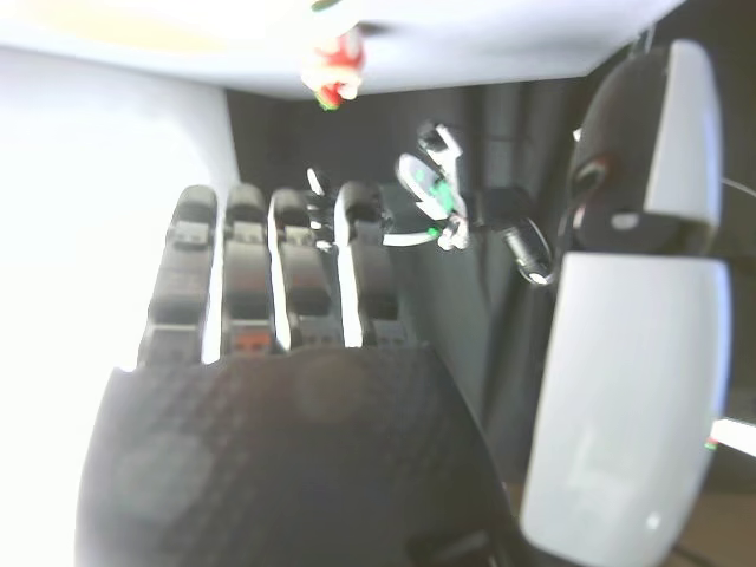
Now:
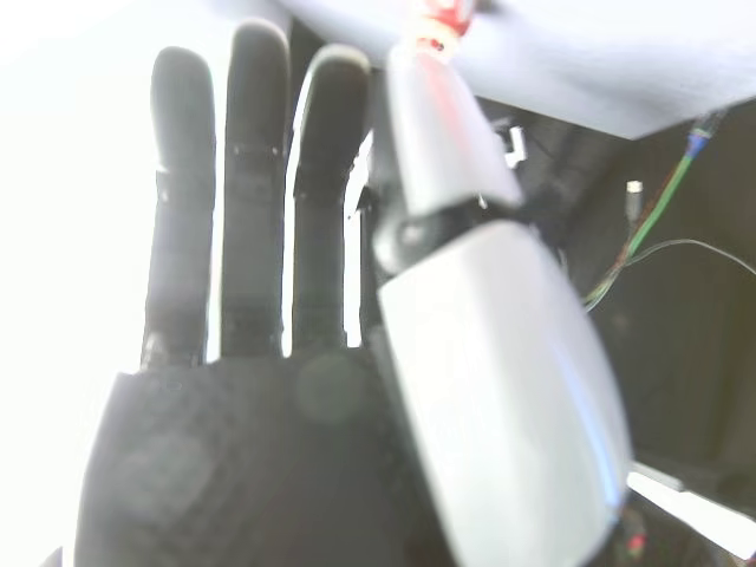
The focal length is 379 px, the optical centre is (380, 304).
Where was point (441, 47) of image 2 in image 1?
[345, 86]
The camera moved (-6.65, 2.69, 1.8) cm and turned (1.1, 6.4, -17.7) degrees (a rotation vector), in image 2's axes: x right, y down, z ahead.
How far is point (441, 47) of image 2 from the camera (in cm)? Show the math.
In image 1: (345, 86)
Lens distortion: too large to triangulate
Depth by eye ≈ 32.8 cm
